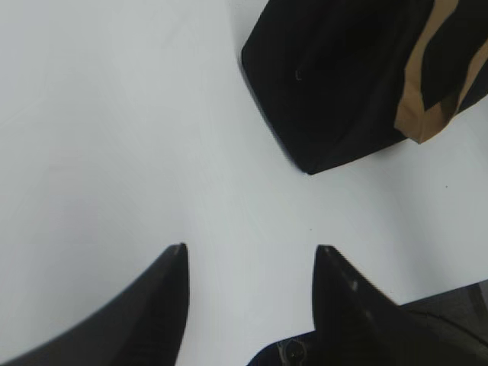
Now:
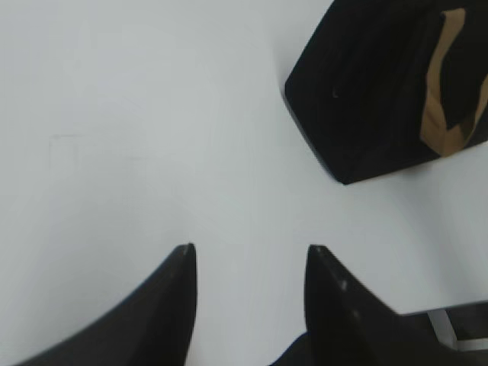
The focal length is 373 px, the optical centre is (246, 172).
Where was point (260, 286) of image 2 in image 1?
[220, 304]
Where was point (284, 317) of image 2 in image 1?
[247, 336]
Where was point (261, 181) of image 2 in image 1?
[218, 177]
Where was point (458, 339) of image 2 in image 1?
hidden
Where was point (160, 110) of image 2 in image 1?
[91, 95]
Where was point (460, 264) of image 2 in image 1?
[433, 253]
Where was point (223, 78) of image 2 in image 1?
[166, 41]
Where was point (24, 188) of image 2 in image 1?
out of view
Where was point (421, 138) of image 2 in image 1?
[395, 127]
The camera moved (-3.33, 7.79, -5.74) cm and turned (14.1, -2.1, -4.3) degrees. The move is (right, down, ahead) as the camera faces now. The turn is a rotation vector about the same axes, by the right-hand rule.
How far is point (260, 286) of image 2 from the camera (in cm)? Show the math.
Match in image 1: (220, 304)
Lens distortion: small
With the camera's turn undone = (220, 304) rotated by (-14.1, 2.1, 4.3) degrees = (216, 417)
Shift in y = 417 − 286 = 131 px
Pixels from centre = 417 − 172 = 245 px
Depth = (focal length × move down − pixels from centre × move ahead) / shift = (373 × 7.79 − 245 × (-5.74)) / 131 = (2905.67 − (-1406.3)) / 131 = 4311.97 / 131 = 32.9 cm
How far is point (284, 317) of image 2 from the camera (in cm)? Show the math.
Match in image 1: (247, 336)
Lens distortion: small
With the camera's turn undone = (247, 336) rotated by (-14.1, 2.1, 4.3) degrees = (244, 462)
Shift in y = 462 − 317 = 145 px
Pixels from centre = 462 − 172 = 290 px
Depth = (focal length × move down − pixels from centre × move ahead) / shift = (373 × 7.79 − 290 × (-5.74)) / 145 = (2905.67 − (-1664.6)) / 145 = 4570.27 / 145 = 31.5 cm
